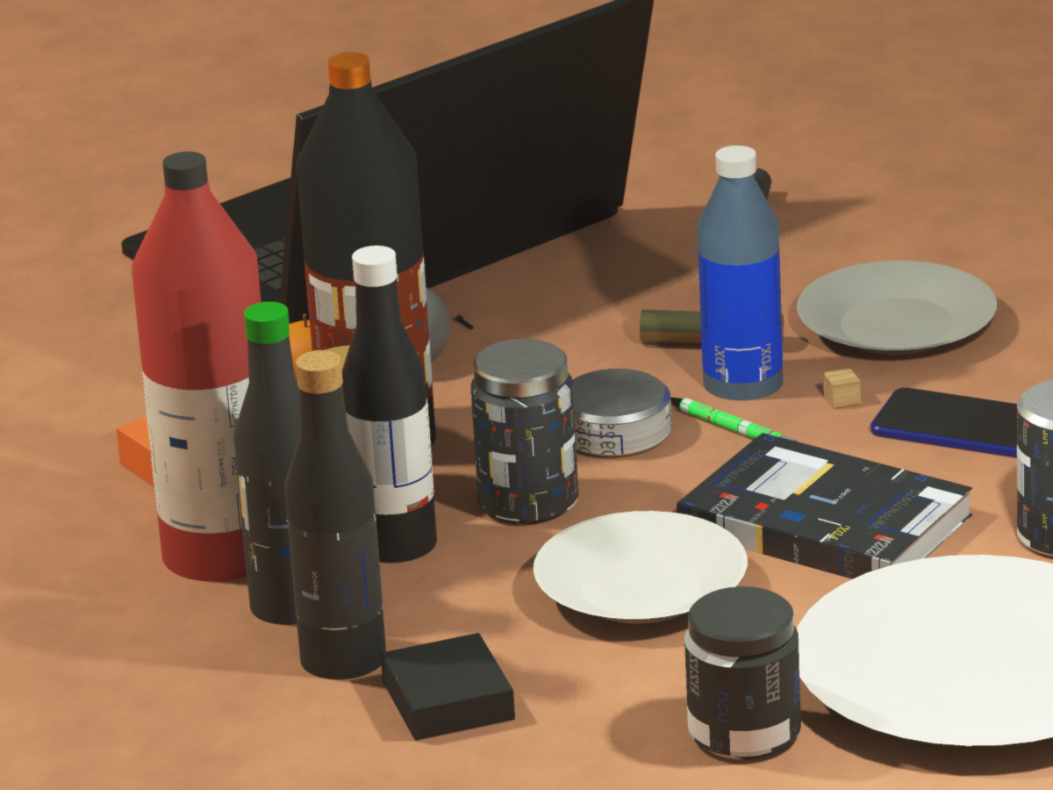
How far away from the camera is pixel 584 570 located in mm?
3065

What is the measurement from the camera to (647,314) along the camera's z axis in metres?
3.370

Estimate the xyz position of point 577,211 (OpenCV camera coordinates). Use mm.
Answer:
(42, -150, 3555)

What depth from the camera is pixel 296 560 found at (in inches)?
115.50

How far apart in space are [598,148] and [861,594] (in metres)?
0.654

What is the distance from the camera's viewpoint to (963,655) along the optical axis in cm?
294.0

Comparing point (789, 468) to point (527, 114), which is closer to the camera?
point (789, 468)

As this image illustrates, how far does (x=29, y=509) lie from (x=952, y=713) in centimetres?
73.7

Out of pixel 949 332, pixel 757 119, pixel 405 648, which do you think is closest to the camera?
pixel 405 648

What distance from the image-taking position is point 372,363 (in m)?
3.033

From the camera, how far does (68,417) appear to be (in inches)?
130.86

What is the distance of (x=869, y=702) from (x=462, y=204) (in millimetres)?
728

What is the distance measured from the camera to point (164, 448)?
10.014ft

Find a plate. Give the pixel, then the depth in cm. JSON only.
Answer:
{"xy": [639, 564], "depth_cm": 307.1}

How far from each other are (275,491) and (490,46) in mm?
536

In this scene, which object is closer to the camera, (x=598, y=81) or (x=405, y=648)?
(x=405, y=648)

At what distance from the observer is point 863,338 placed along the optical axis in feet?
11.032

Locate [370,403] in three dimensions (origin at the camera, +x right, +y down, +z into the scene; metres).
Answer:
(-0.110, 0.006, 3.040)
